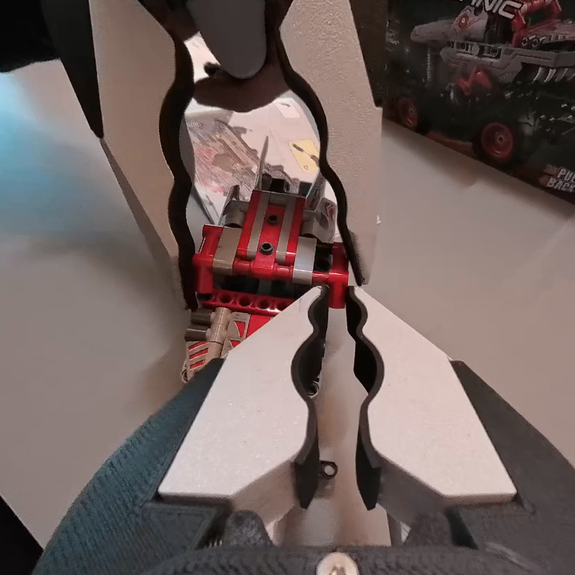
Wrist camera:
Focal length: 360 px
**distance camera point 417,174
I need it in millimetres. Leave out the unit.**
349

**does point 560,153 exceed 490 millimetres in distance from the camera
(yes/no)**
No

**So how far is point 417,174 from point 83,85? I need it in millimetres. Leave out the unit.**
291

